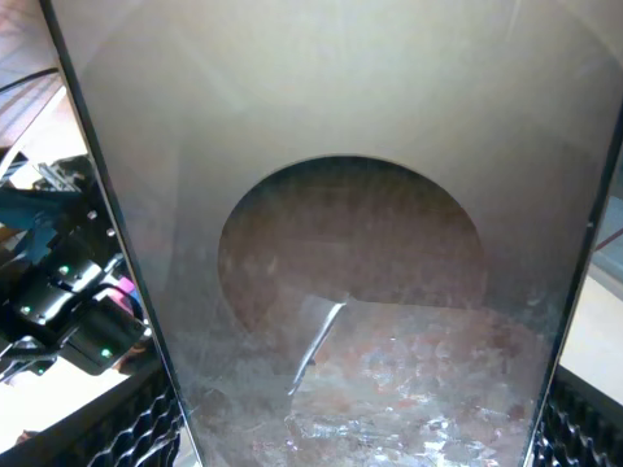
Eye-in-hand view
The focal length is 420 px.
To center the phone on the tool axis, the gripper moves 0 mm right and 44 mm up.
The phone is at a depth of 78 mm.
